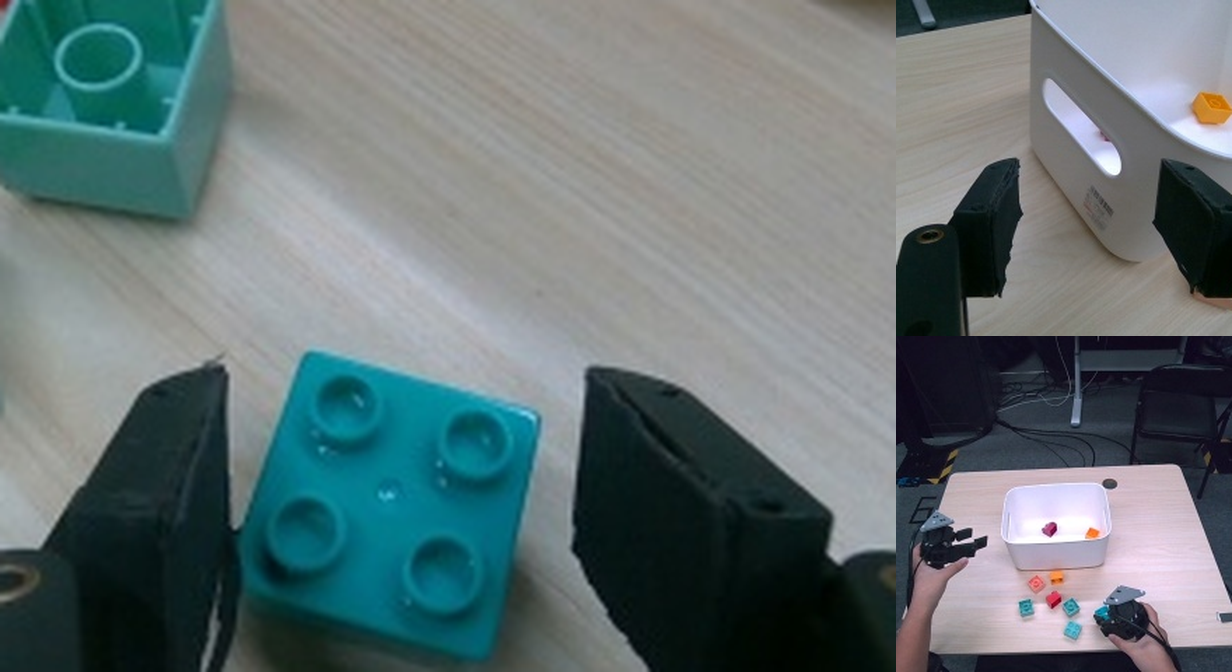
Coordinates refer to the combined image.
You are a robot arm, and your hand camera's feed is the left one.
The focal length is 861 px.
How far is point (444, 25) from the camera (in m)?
0.160
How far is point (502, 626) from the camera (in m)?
0.115
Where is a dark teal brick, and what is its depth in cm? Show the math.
Position in the image: (393, 504)
Endpoints: (357, 633), (427, 382)
Size in pixels = √((427 - 357)² + (633 - 382)²) = 261 px
Actual size ≈ 3.3 cm
Depth = focal length · actual size / size in pixels = 861 · 3.3 / 261 = 10.9 cm
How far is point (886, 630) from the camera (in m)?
0.059
